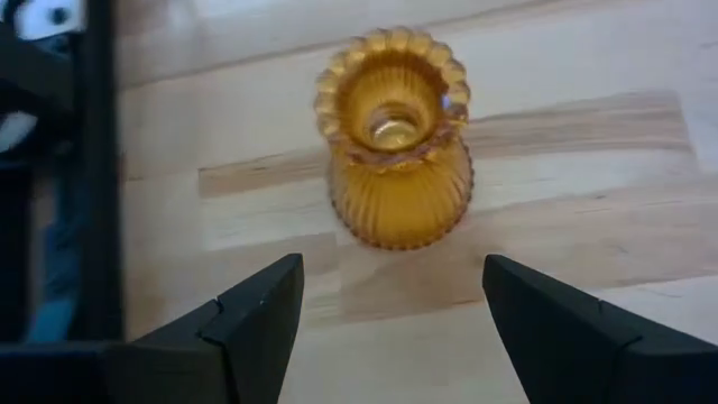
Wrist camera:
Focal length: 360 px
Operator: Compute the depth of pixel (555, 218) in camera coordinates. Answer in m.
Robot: 0.171
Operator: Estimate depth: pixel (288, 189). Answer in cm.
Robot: 19.0
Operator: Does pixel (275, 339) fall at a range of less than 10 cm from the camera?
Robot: yes
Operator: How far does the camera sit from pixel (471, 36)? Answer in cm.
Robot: 18.9
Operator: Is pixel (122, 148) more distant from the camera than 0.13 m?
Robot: yes
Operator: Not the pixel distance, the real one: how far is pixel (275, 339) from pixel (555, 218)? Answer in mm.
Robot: 145
